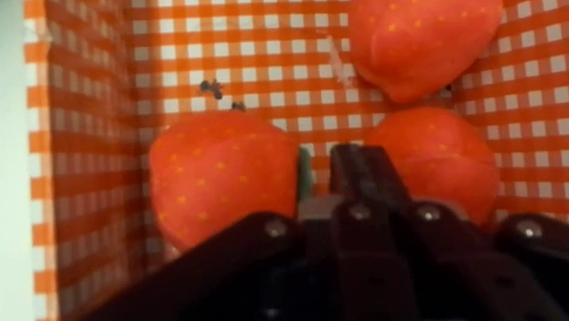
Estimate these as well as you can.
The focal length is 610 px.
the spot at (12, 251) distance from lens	22.7 cm
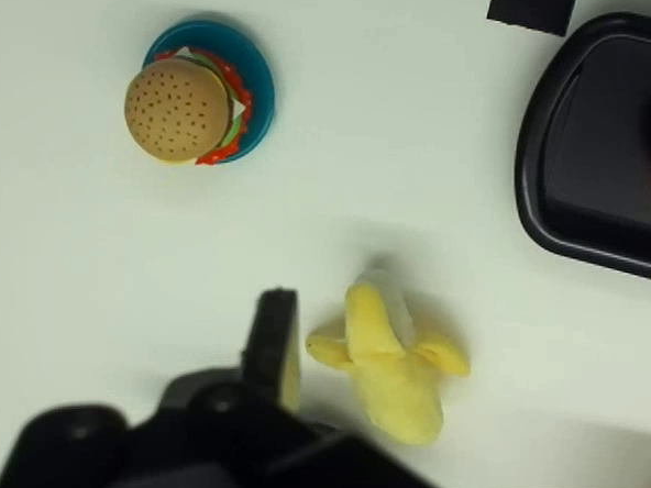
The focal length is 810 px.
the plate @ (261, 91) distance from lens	55.2 cm
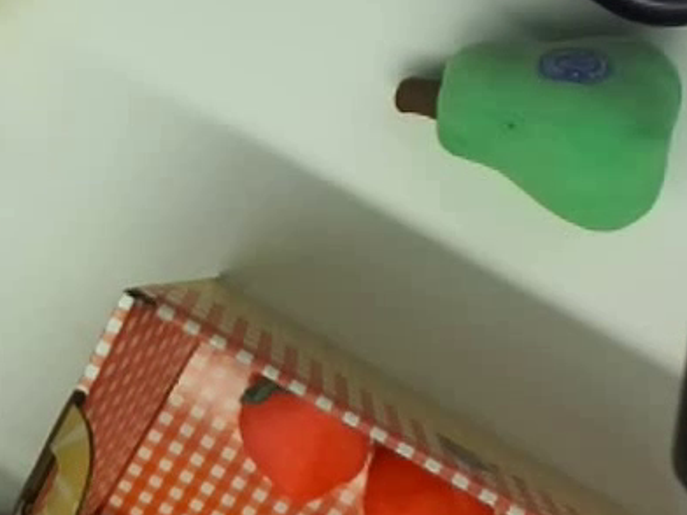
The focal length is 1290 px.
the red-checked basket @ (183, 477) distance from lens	57.8 cm
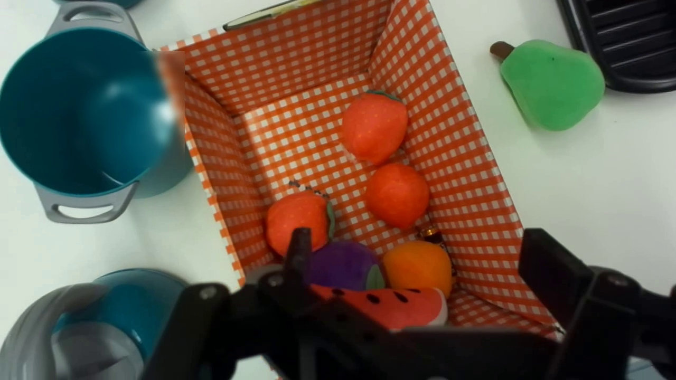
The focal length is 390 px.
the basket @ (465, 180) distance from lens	27.4 cm
